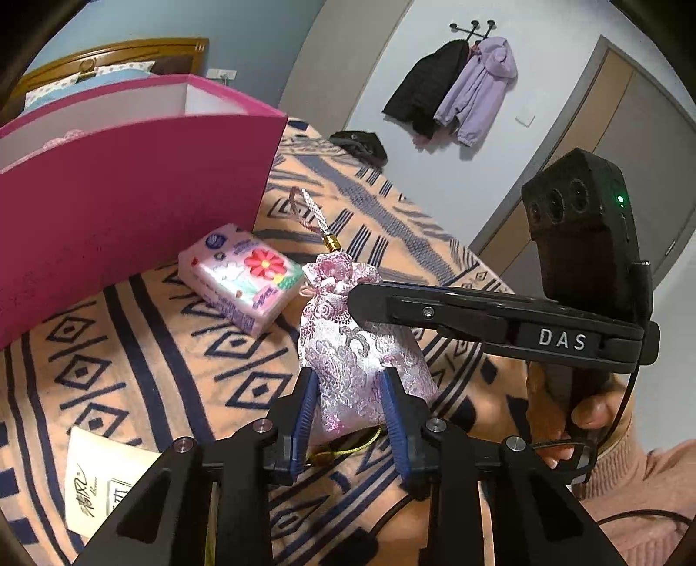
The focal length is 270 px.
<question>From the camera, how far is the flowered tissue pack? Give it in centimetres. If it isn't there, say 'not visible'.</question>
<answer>14.8 centimeters</answer>
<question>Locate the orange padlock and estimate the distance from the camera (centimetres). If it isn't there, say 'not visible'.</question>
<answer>not visible</answer>
